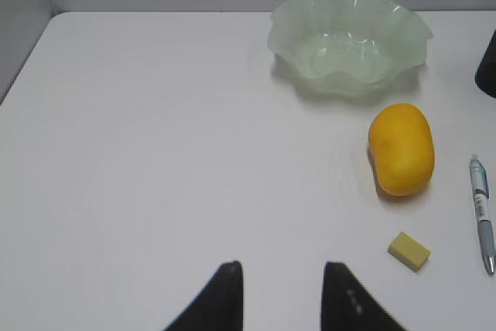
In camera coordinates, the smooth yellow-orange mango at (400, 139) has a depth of 0.430 meters.
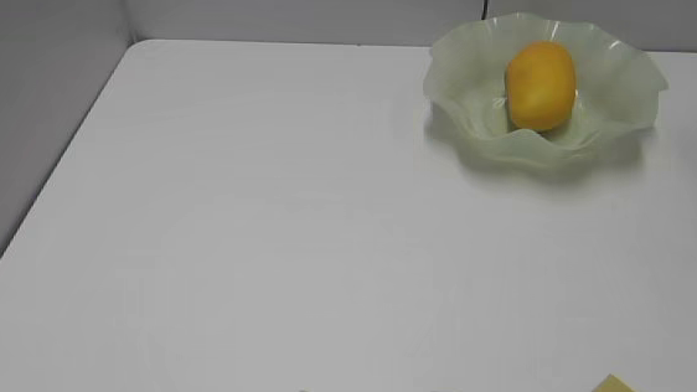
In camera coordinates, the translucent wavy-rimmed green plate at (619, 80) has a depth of 0.578 meters.
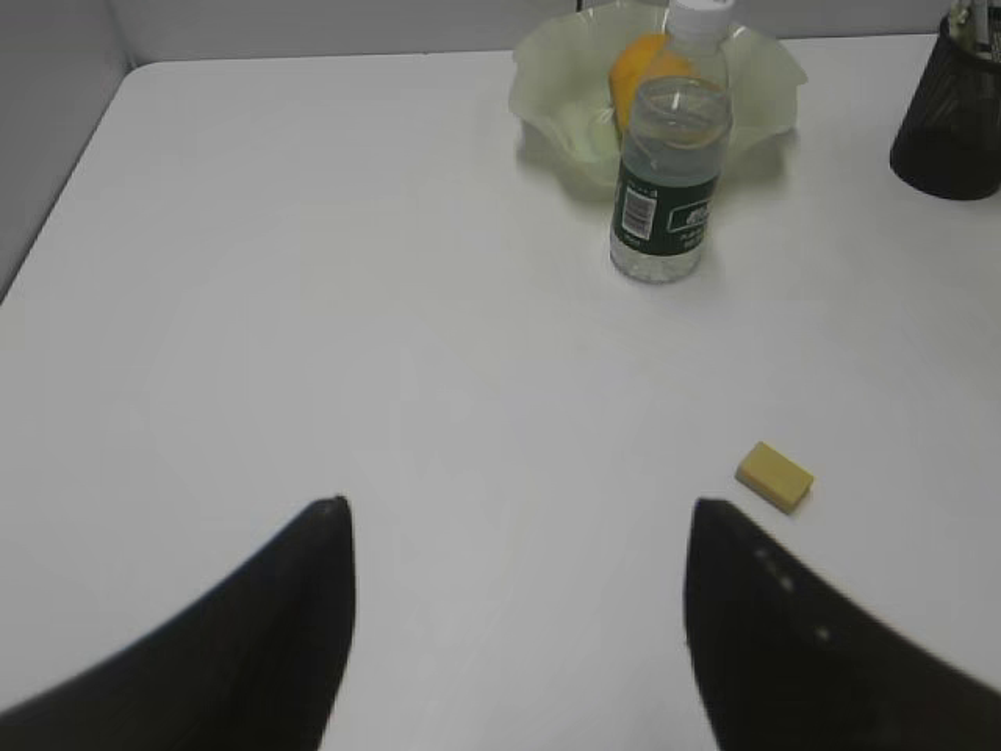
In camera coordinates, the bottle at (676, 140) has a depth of 0.412 meters.
